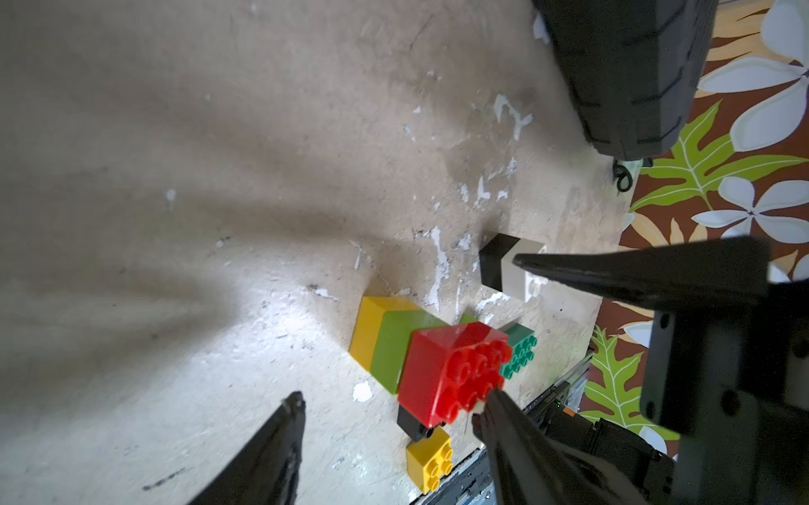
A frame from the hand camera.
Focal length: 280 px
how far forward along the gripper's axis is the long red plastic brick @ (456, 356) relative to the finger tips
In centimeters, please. roughly 2.2 cm
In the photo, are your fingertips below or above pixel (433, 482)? above
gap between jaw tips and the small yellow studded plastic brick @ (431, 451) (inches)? roughly 6.1 in
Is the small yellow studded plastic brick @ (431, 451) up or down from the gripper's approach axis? down
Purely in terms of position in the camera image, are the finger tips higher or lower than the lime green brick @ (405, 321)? lower
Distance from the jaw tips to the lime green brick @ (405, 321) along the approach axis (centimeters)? roughly 4.2 cm
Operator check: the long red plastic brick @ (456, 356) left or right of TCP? right
